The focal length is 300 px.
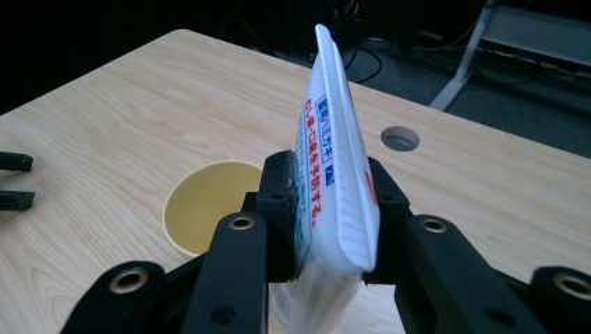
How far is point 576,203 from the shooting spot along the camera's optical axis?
31.9 centimetres

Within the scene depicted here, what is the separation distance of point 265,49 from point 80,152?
1271 mm

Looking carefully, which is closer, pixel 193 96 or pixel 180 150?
pixel 180 150

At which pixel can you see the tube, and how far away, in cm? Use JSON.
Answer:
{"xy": [336, 167], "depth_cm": 7.1}

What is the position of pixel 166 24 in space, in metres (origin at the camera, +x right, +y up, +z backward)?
(-0.482, 0.536, -1.131)

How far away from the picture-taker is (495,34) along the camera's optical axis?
1.32 meters

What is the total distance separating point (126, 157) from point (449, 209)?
0.40 m

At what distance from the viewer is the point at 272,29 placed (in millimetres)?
1603

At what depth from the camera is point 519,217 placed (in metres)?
0.31

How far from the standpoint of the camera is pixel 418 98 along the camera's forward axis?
1493 millimetres

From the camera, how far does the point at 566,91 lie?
4.860 ft

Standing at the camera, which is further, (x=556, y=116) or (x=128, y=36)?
(x=556, y=116)

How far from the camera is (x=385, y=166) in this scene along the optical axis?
36.8 centimetres

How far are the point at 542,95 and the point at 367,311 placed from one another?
5.722 ft

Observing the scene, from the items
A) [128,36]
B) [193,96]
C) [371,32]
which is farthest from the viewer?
[371,32]

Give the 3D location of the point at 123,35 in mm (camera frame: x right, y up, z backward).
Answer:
(-560, 430, -982)

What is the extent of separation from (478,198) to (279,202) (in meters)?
0.33

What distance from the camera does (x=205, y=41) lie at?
2.035 ft
